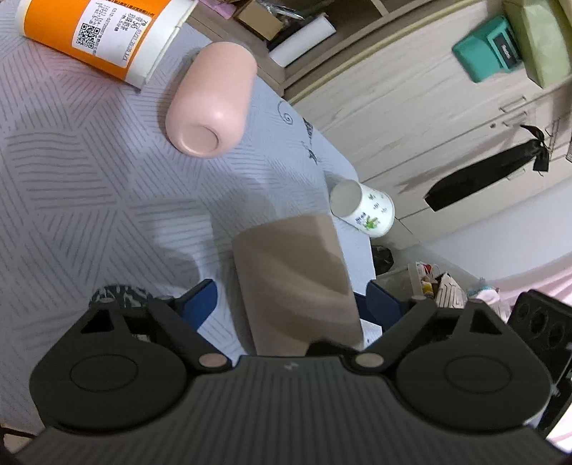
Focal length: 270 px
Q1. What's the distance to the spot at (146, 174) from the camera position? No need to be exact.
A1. 16 centimeters

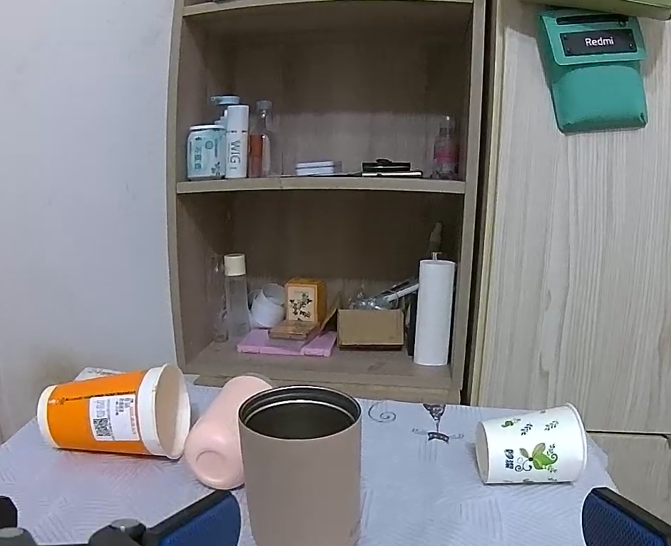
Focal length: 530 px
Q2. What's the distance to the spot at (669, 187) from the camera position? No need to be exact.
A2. 66 centimeters

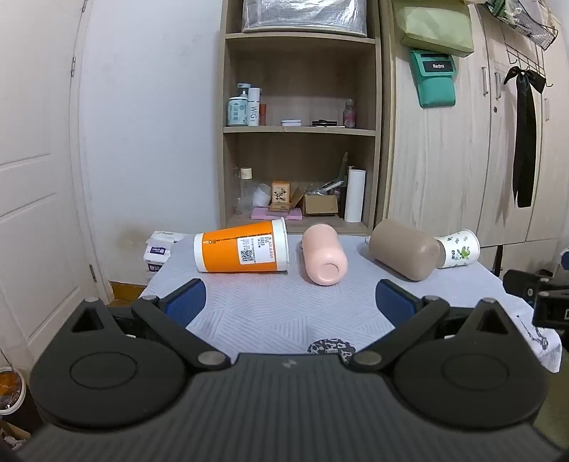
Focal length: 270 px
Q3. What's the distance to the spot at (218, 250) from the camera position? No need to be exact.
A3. 37 centimeters

